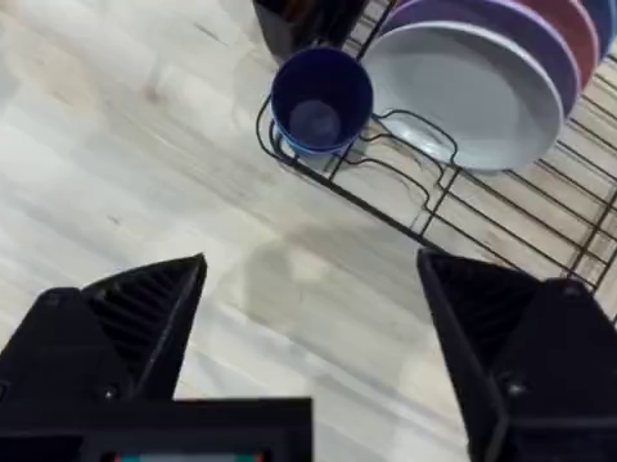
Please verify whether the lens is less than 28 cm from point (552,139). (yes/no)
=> no
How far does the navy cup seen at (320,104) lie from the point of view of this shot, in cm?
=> 45.9
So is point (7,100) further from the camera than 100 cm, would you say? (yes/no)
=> no
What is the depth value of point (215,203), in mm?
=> 478
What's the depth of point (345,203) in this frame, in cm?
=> 48.9
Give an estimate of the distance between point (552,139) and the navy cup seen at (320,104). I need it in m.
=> 0.207
